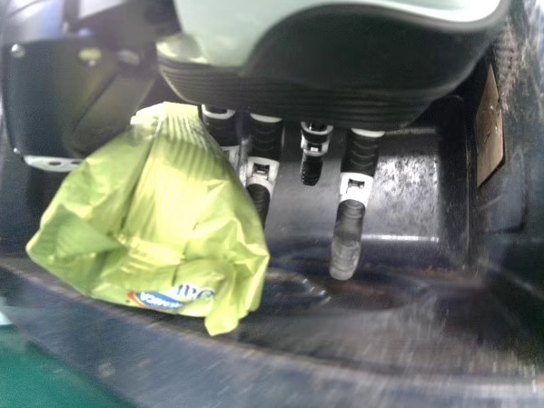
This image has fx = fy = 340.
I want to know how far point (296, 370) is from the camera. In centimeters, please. Around 8.6 centimeters
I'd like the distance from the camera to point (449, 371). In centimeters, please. Around 7.5 centimeters
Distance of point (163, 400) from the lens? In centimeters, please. Around 10.7 centimeters
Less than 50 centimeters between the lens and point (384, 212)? Yes
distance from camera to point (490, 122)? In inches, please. Around 7.0 inches
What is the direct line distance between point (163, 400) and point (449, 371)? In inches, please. Around 3.7 inches
